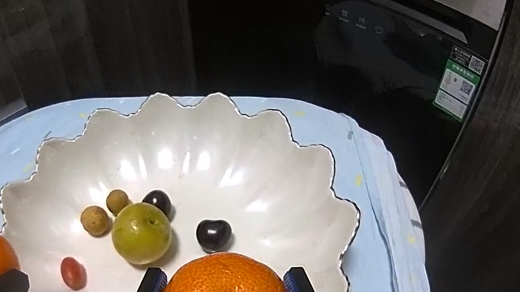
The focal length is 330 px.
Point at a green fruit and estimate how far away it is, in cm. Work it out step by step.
Position in the image: (140, 227)
Endpoints: (120, 212), (162, 255)
Size in the image = sqrt((162 - 120)**2 + (255 - 212)**2) = 60 px
Physical size ~ 4.6 cm
Depth = focal length * physical size / size in the image = 330 * 4.6 / 60 = 25.3 cm
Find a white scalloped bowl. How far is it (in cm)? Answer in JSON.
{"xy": [233, 166], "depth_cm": 31.0}
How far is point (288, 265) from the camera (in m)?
0.245
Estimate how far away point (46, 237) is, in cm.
26.4
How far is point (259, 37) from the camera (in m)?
0.538
